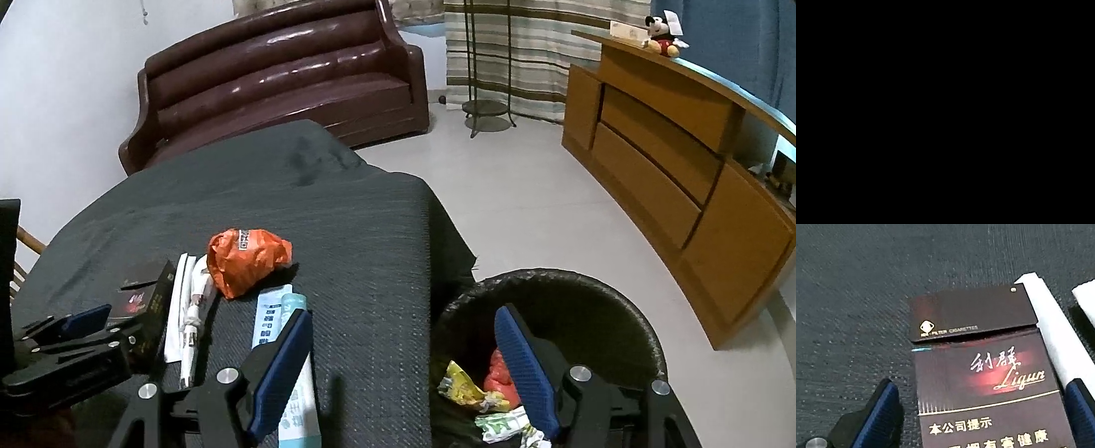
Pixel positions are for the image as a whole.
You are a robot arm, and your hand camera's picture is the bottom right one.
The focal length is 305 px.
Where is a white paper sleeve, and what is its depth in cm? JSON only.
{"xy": [1062, 335], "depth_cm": 14.3}
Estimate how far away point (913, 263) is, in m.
0.182
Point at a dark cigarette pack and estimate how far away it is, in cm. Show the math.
Position in the image: (990, 395)
Edge pixels: (917, 399), (1054, 377)
Size in the image = √((1054 - 917)² + (399 - 377)²) = 139 px
True size ≈ 5.4 cm
Distance from the camera = focal length × true size / size in the image = 305 × 5.4 / 139 = 11.8 cm
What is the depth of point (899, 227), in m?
0.204
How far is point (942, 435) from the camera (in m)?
0.102
